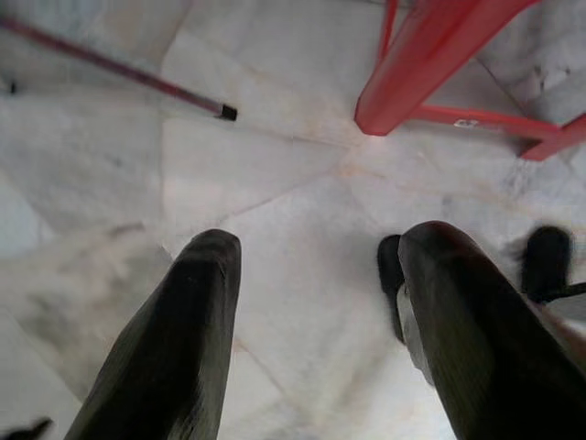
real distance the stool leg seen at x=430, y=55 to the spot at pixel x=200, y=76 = 43 centimetres
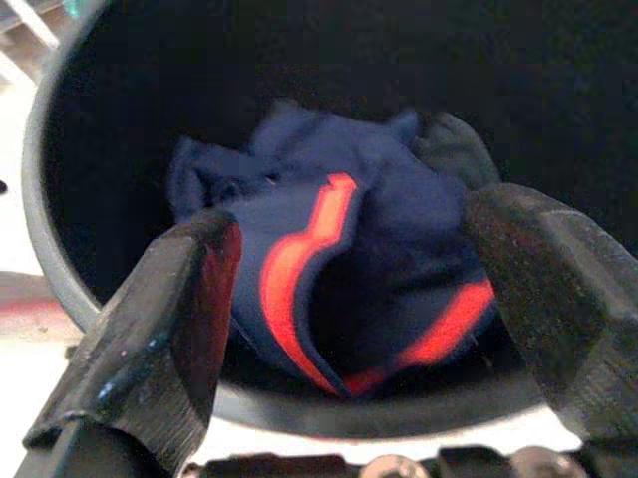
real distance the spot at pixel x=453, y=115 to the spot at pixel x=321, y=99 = 11 centimetres
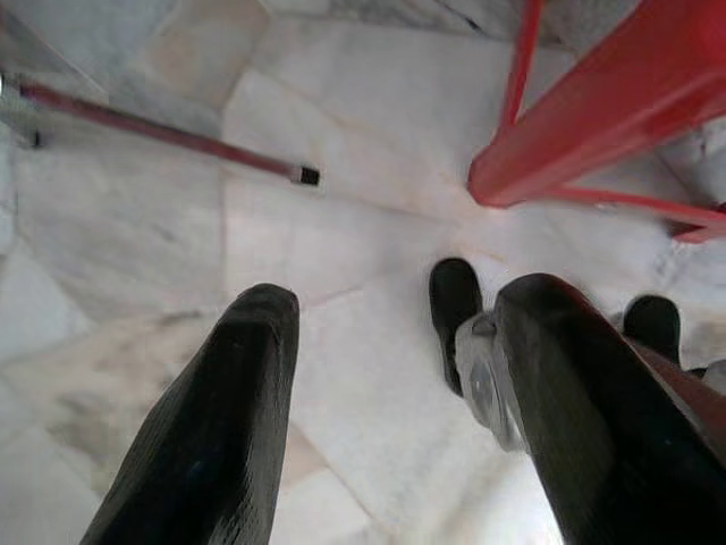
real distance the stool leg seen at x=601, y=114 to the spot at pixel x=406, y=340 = 41 centimetres
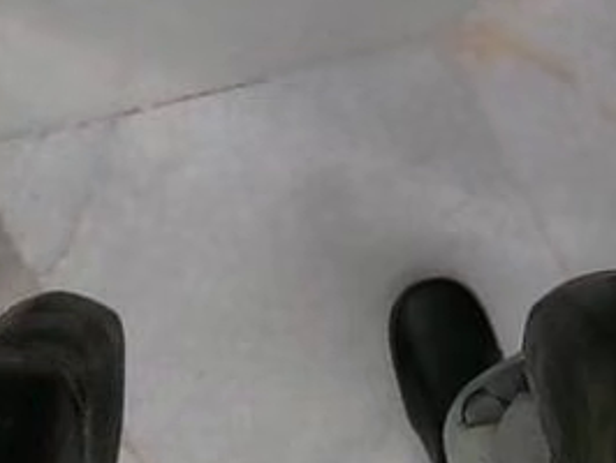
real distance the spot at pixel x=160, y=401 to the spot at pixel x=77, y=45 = 25 centimetres
